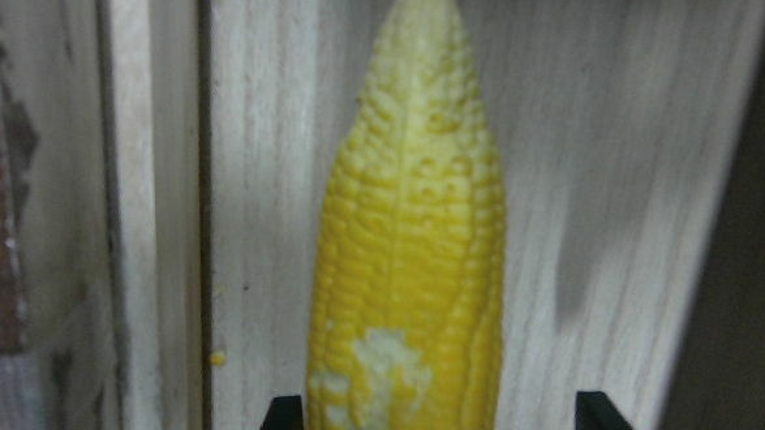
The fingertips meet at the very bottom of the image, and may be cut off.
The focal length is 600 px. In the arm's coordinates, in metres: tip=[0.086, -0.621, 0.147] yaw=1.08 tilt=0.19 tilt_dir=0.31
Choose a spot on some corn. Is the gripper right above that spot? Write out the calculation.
Corn: at (404, 349)
Spot straight below the gripper: (436, 419)
Offset right in the picture ≈ -0.013 m
Offset up in the picture ≈ 0.039 m
Picture right, in the arm's axes = (cos(yaw), sin(yaw)) = (cos(1.08), sin(1.08)) = (0.471, 0.882)
Picture up, in the arm's axes = (-sin(yaw), cos(yaw)) = (-0.882, 0.471)
Move = offset right * picture right + offset up * picture up = -0.013 * (0.471, 0.882) + 0.039 * (-0.882, 0.471) = (-0.041, 0.007) m
Goal = tip + move = (0.086, -0.621) + (-0.041, 0.007) = (0.045, -0.614) m
Length of the move = sqrt((-0.041)^2 + 0.007^2) = 0.042 m
Lined up (within 0.02 m)? 0.042 >= 0.02, so no
